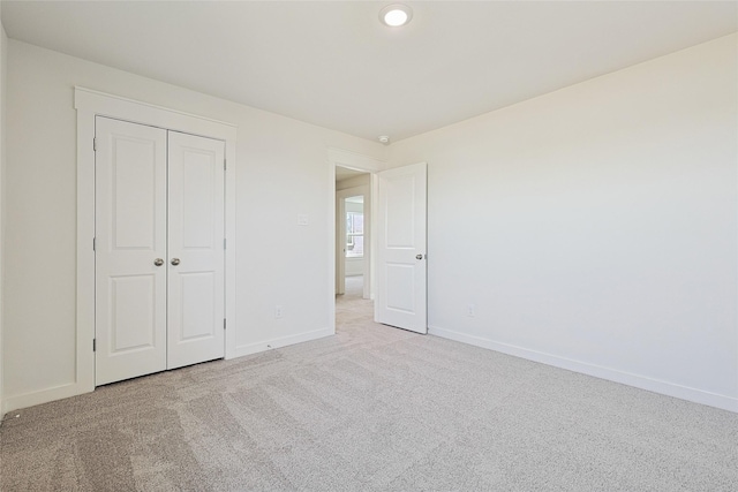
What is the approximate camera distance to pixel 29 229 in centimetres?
217

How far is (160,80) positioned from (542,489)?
3686 mm

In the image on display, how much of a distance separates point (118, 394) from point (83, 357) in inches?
14.6

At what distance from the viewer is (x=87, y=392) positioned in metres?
2.37

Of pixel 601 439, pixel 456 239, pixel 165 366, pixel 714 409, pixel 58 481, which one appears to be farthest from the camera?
pixel 456 239

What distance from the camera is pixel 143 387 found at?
2.46 metres

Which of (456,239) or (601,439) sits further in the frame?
(456,239)

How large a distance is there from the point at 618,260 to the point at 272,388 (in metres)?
2.84

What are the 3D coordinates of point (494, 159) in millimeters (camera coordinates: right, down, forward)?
(1282, -886, 3359)

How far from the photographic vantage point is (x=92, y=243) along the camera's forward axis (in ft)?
7.86

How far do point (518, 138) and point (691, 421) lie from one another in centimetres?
247

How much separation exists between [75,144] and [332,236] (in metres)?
2.37

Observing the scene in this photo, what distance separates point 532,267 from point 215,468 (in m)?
2.86

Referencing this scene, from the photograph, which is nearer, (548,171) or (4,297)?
(4,297)

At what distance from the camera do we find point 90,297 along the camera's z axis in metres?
2.39

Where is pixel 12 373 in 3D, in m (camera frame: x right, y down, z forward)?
(-2.32, 0.83, 2.13)

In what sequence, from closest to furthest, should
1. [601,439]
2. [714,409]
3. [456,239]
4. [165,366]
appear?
[601,439] < [714,409] < [165,366] < [456,239]

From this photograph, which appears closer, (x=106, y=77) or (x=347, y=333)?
(x=106, y=77)

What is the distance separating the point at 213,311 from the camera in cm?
301

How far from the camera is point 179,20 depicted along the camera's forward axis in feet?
6.40

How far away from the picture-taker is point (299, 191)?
3.58 m

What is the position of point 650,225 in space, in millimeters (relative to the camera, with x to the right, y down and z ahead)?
(2081, -153, 2420)

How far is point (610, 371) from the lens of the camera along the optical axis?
262 centimetres
